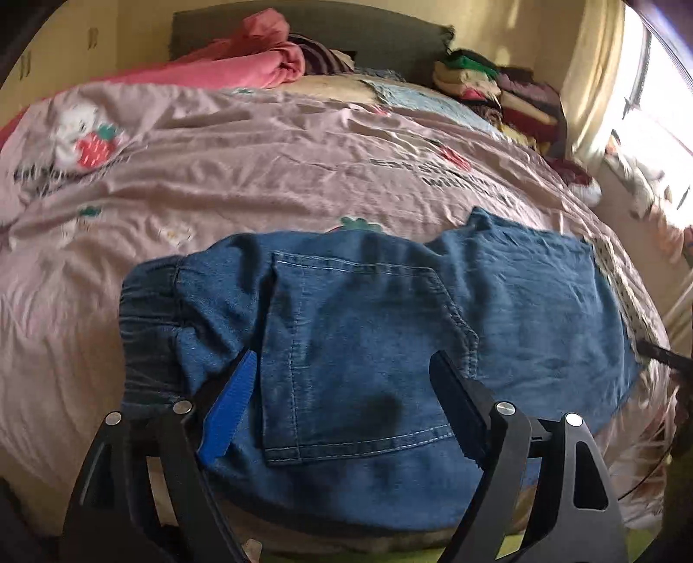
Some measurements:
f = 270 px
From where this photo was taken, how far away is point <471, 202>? 27.3 cm.
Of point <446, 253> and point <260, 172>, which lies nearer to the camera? Point <446, 253>.
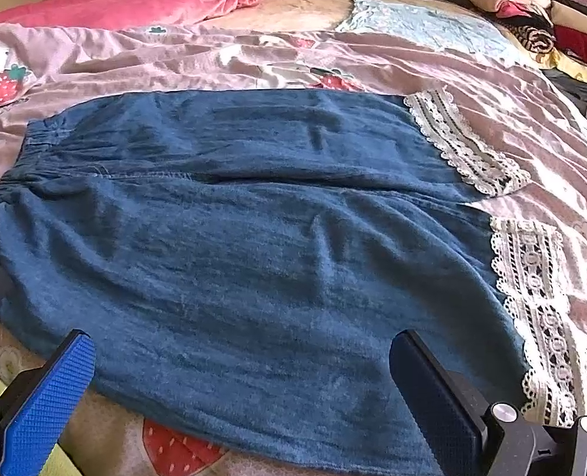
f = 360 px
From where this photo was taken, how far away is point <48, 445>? 6.5 cm.
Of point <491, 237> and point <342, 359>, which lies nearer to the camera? Point <342, 359>.
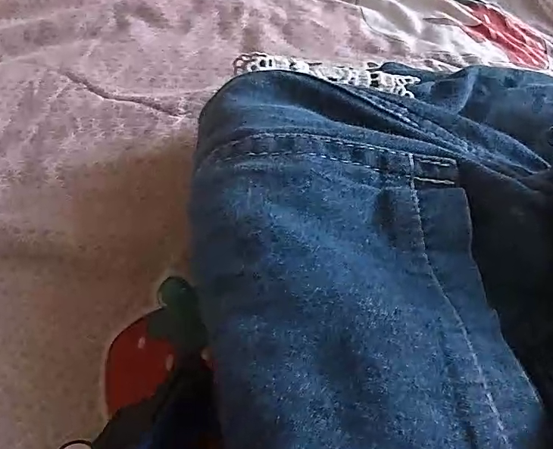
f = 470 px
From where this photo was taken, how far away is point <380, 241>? 10.2 cm.
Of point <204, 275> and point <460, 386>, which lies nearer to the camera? Point <460, 386>.
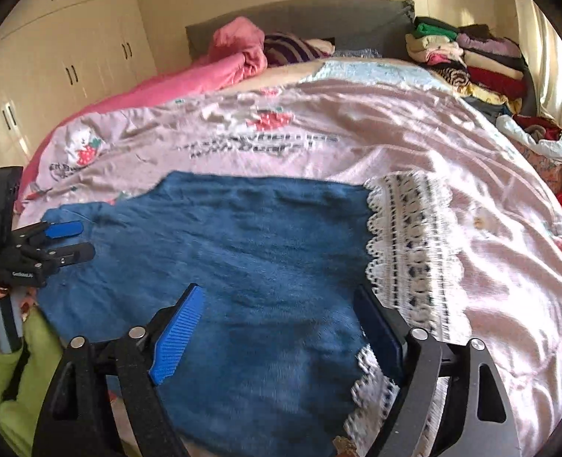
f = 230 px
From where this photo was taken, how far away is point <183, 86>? 69.5 cm.
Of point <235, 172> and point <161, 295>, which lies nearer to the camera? Point <161, 295>.
